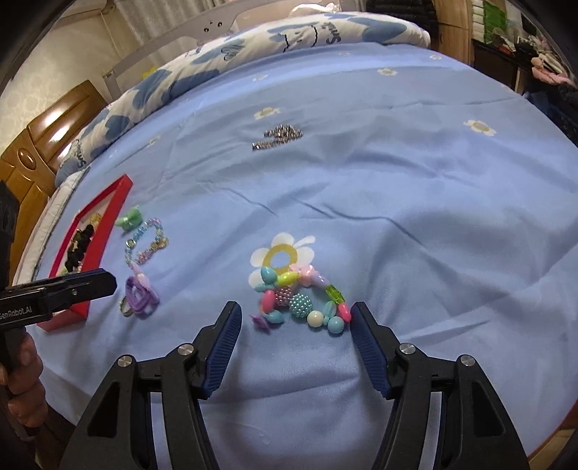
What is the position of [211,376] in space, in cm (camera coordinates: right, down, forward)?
(-3.0, 4.7, 6.8)

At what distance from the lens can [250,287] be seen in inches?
5.76

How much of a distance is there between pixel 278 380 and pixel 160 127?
0.683m

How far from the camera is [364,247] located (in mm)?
130

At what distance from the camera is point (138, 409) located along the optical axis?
0.149ft

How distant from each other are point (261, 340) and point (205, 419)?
0.065 metres

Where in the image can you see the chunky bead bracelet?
(300, 300)

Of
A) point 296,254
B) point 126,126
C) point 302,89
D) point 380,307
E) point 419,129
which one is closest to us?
point 380,307

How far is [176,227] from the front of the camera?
0.211 meters

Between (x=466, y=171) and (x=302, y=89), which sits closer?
(x=466, y=171)

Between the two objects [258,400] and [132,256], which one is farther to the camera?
[132,256]

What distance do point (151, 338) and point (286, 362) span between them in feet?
0.373

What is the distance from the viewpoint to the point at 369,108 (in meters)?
0.261

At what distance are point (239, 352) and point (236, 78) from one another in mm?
797

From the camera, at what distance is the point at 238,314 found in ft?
0.381

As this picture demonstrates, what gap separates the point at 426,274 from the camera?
0.383 ft

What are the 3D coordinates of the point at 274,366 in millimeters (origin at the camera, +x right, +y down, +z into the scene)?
(-11, 65, 110)

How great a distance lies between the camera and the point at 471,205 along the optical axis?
0.393 ft
